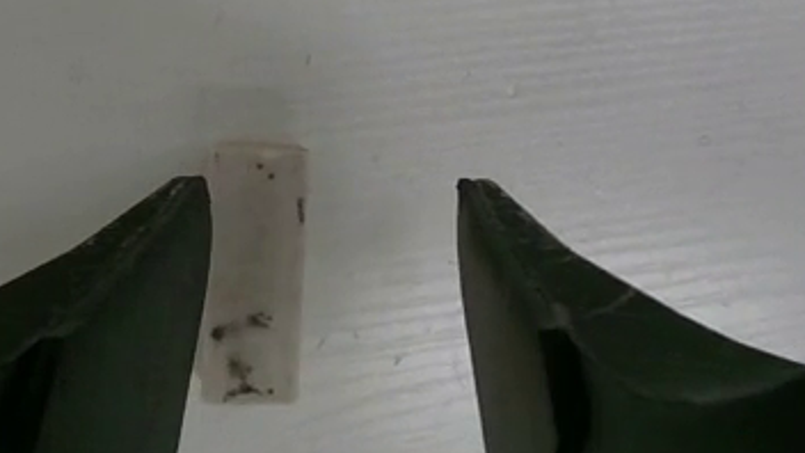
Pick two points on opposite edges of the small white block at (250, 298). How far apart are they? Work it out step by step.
Real span ≈ 5.5 cm
Edges: (245, 403), (260, 140)
Span in the image = √((260 − 245)² + (403 − 140)²) = 263 px
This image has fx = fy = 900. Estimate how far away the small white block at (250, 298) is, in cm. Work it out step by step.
Distance = focal length × real span ÷ span in the image = 900 × 5.5 ÷ 263 = 18.8 cm
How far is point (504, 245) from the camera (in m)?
0.110
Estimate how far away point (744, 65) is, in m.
0.205
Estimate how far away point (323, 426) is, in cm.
19.9
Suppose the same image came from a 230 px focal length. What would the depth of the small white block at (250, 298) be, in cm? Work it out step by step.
Distance = focal length × real span ÷ span in the image = 230 × 5.5 ÷ 263 = 4.8 cm
